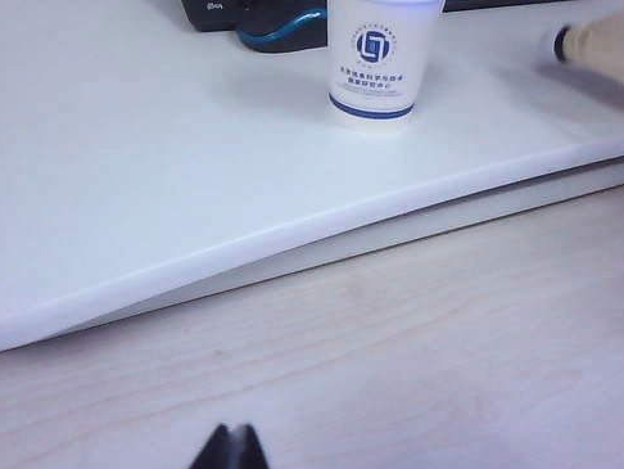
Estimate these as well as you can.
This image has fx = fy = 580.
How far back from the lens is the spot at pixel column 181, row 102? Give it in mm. Around 370 mm
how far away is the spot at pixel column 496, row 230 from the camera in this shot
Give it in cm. Around 37.8 cm
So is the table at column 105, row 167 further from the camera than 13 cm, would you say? Yes
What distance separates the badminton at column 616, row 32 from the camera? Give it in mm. Around 387 mm
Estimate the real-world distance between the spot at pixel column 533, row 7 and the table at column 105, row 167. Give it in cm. Around 46.7 cm
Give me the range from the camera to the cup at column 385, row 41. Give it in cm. Around 31.7 cm
